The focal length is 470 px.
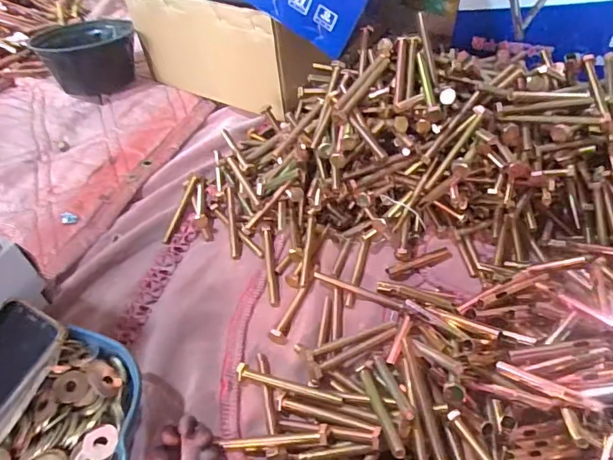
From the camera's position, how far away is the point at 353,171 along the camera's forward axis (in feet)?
1.755

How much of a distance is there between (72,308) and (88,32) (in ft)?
1.672

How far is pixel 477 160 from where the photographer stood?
0.522 metres

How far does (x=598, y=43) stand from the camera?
2.355ft

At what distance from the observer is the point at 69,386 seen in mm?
393

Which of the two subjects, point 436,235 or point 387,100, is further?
point 436,235

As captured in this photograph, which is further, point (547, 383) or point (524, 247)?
point (524, 247)

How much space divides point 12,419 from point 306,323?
0.263m

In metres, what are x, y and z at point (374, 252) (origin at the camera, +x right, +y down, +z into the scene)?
(0.080, 0.027, 0.558)

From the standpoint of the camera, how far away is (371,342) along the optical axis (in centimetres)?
47.8

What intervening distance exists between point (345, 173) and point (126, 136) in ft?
1.174

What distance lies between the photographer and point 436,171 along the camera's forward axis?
21.08 inches

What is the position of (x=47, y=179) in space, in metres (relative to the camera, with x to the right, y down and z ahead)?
(-0.360, -0.070, 0.658)

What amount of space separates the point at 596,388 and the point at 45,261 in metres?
0.579

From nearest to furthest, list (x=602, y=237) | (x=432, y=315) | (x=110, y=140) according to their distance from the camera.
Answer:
(x=432, y=315) < (x=602, y=237) < (x=110, y=140)

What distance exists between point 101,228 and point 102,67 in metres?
0.280

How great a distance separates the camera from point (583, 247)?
51.1 cm

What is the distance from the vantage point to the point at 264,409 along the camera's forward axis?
42.4 cm

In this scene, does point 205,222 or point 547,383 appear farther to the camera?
point 205,222

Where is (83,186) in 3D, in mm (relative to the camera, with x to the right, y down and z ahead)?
(-301, -59, 639)

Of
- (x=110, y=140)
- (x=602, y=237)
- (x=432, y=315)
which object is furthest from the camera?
(x=110, y=140)

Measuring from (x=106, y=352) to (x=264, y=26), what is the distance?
42.6 cm

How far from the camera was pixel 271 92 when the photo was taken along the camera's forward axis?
649 mm
